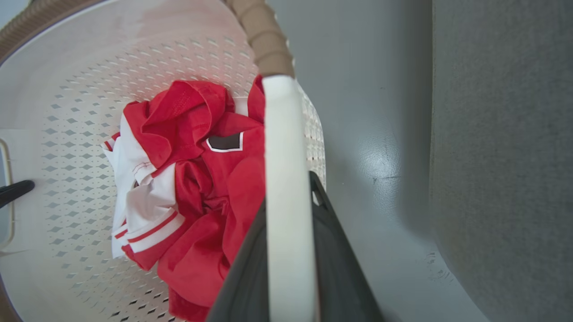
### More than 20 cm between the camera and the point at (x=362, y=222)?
Yes.

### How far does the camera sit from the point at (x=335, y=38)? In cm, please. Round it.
~38 cm.

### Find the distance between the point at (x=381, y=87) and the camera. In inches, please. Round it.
~14 in.

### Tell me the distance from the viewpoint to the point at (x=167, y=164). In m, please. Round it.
~0.20 m.

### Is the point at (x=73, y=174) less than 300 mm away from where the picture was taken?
Yes.

